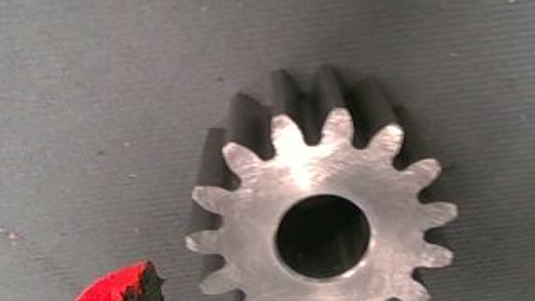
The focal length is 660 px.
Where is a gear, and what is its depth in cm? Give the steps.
Pixel: (320, 241)
Edges: (214, 294), (403, 142)
Size in the image = √((403 - 214)² + (294 - 142)²) = 243 px
Actual size ≈ 3.8 cm
Distance from the camera = focal length · actual size / size in the image = 660 · 3.8 / 243 = 10.3 cm
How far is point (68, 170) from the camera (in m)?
0.120
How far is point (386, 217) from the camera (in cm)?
10.0
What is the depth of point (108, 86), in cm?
11.5
